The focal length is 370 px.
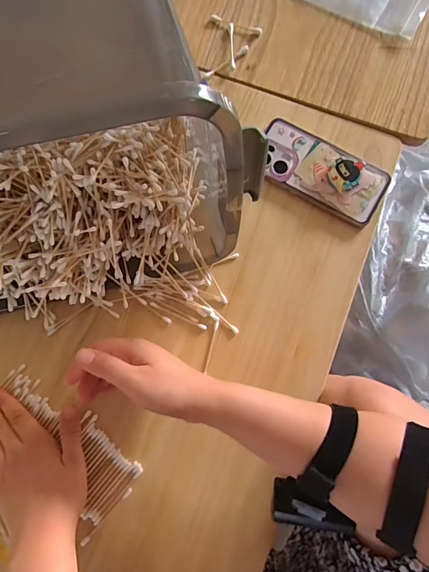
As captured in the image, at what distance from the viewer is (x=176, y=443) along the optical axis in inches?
15.77

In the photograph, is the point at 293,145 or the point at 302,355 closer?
the point at 302,355

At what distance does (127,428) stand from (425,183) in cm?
84.0

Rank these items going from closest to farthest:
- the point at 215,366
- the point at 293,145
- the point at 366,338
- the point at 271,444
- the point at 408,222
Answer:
the point at 271,444, the point at 215,366, the point at 293,145, the point at 366,338, the point at 408,222

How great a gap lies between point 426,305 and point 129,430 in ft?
1.81

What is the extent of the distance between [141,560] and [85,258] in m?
0.32

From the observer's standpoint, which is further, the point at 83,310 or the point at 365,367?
the point at 365,367

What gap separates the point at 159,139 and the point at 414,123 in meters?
0.33

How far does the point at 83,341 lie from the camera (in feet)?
1.38

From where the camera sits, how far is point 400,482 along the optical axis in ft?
0.86

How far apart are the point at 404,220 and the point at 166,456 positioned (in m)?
0.72

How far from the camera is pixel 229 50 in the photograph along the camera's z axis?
1.604 feet

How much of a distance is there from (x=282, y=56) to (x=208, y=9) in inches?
4.98

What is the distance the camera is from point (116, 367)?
316 mm

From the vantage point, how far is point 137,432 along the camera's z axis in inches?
15.84

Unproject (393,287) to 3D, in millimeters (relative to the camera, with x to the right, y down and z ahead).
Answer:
(374, 4, 764)

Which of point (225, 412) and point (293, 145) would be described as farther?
point (293, 145)

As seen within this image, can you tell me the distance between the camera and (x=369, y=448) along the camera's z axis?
27.5 cm

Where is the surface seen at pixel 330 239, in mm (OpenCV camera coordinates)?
(138, -55, 439)

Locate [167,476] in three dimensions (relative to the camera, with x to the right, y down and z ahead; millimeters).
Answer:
(-50, 205, 395)

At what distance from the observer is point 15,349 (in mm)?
422

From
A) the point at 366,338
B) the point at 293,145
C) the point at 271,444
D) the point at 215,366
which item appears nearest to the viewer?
the point at 271,444

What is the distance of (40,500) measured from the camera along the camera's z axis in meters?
0.34
